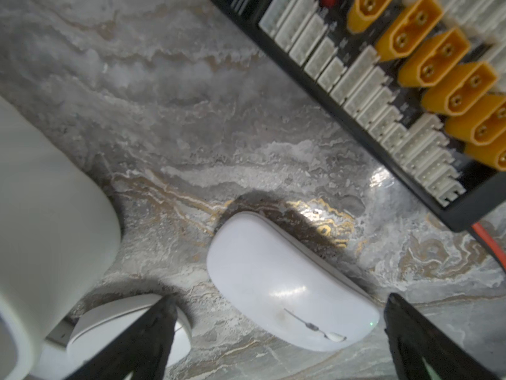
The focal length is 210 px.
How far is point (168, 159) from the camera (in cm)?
11.9
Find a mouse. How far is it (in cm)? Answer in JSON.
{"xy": [276, 281], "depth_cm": 11.4}
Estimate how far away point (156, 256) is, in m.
0.15
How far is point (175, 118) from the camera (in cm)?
11.1
